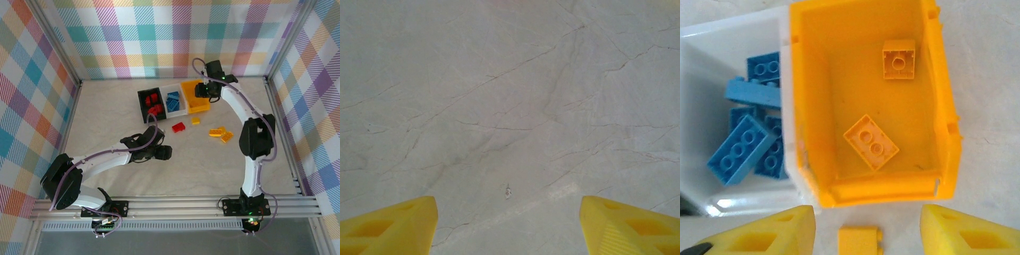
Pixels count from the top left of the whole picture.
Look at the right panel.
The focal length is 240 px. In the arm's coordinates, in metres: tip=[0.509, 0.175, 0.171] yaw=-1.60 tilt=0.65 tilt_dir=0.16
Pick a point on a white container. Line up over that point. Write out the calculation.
White container: at (691, 103)
Where the gripper would land: (885, 191)
Error right in the picture: about -0.181 m
Error up in the picture: about 0.082 m
Picture right, in the arm's axes = (cos(yaw), sin(yaw)) = (cos(-1.60), sin(-1.60)) = (-0.029, -1.000)
Picture up, in the arm's axes = (-sin(yaw), cos(yaw)) = (1.000, -0.029)
Move = error right * picture right + error up * picture up = -0.181 * (-0.029, -1.000) + 0.082 * (1.000, -0.029) = (0.087, 0.179) m
Goal = tip + move = (0.509, 0.175) + (0.087, 0.179) = (0.596, 0.354) m
Distance to move = sqrt(0.087^2 + 0.179^2) = 0.199 m
Lined up already (within 0.02 m)? 0.199 >= 0.02, so no
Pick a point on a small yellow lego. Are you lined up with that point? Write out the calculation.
Small yellow lego: at (861, 245)
Where the gripper would land: (885, 191)
Error right in the picture: about -0.026 m
Error up in the picture: about -0.053 m
Picture right, in the arm's axes = (cos(yaw), sin(yaw)) = (cos(-1.60), sin(-1.60)) = (-0.029, -1.000)
Picture up, in the arm's axes = (-sin(yaw), cos(yaw)) = (1.000, -0.029)
Move = error right * picture right + error up * picture up = -0.026 * (-0.029, -1.000) + (-0.053) * (1.000, -0.029) = (-0.052, 0.028) m
Goal = tip + move = (0.509, 0.175) + (-0.052, 0.028) = (0.457, 0.203) m
Distance to move = sqrt((-0.052)^2 + 0.028^2) = 0.059 m
Lined up (within 0.02 m)? 0.059 >= 0.02, so no
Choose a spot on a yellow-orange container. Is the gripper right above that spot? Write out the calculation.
Yellow-orange container: at (946, 103)
Where the gripper would land: (885, 191)
Error right in the picture: about 0.047 m
Error up in the picture: about 0.064 m
Picture right, in the arm's axes = (cos(yaw), sin(yaw)) = (cos(-1.60), sin(-1.60)) = (-0.029, -1.000)
Picture up, in the arm's axes = (-sin(yaw), cos(yaw)) = (1.000, -0.029)
Move = error right * picture right + error up * picture up = 0.047 * (-0.029, -1.000) + 0.064 * (1.000, -0.029) = (0.063, -0.049) m
Goal = tip + move = (0.509, 0.175) + (0.063, -0.049) = (0.572, 0.126) m
Distance to move = sqrt(0.063^2 + (-0.049)^2) = 0.080 m
Lined up (within 0.02 m)? 0.080 >= 0.02, so no
